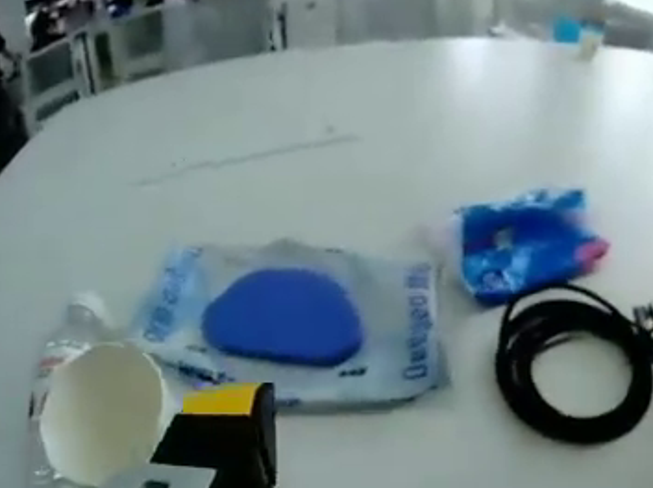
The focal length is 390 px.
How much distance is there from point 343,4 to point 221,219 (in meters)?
1.329

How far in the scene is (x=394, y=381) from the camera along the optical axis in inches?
8.30

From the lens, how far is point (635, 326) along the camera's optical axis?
193 millimetres

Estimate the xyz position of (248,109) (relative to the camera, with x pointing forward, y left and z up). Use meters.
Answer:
(0.604, 0.136, 0.208)

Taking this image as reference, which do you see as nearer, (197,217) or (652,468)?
(652,468)

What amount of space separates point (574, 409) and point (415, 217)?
0.210 meters

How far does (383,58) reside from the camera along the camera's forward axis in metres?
0.800

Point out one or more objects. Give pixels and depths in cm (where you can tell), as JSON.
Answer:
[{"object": "white table", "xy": [383, 132], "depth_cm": 48.6}, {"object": "paper cup", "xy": [102, 413]}, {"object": "plastic bottle", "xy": [69, 326]}, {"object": "blue packet", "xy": [526, 243], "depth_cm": 27.8}, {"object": "black coiled cable", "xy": [574, 363]}]

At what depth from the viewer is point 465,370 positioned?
0.217m

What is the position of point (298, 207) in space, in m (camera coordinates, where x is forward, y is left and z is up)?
(0.371, 0.027, 0.033)

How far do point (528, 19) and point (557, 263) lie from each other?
1786 mm

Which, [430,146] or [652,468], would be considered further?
[430,146]

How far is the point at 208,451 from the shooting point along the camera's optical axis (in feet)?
0.270

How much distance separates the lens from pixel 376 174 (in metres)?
0.403

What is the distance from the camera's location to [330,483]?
179 millimetres

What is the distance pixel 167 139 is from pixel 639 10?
2.572 meters

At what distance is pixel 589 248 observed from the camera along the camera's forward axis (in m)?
0.260

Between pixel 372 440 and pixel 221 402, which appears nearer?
pixel 221 402
